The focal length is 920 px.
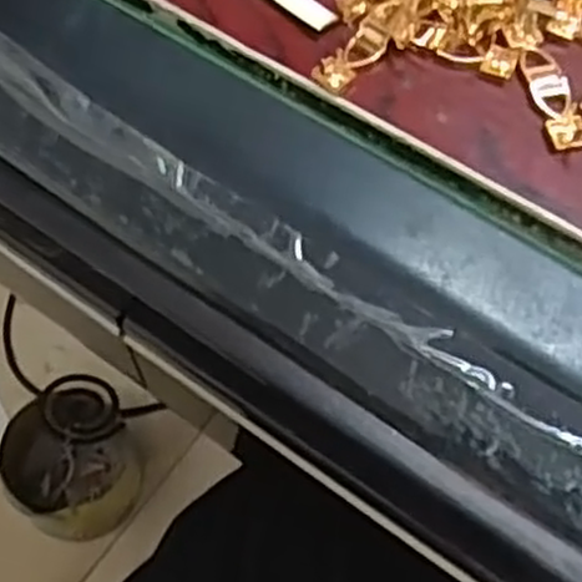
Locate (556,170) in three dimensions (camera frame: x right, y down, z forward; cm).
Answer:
(8.0, -3.7, 28.3)

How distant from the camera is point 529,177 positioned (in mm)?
282

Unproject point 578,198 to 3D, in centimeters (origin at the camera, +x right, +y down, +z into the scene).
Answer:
(8.5, -2.8, 27.9)

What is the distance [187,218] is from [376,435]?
0.280ft

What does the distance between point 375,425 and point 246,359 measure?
43 millimetres

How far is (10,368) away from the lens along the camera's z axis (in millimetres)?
1074

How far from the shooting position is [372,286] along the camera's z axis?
0.886 ft

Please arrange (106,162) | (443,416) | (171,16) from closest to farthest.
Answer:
(443,416), (106,162), (171,16)

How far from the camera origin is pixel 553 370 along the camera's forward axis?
0.844ft

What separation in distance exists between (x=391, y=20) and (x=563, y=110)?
6.2 centimetres

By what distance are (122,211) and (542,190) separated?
0.13 metres

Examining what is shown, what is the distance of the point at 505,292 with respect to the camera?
26.9 cm

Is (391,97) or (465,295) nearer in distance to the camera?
(465,295)

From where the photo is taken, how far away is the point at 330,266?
0.893 ft

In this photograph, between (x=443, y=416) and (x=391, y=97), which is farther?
(x=391, y=97)

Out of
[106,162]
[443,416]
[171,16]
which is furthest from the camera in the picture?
[171,16]

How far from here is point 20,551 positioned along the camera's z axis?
37.82 inches

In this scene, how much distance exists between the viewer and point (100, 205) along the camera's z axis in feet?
0.94

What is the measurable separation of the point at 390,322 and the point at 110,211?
9.3cm

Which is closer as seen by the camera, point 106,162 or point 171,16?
point 106,162

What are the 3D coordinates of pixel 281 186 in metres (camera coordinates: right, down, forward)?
(-0.003, -0.032, 0.284)

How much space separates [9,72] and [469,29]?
0.15 metres

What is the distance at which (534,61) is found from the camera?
299 mm
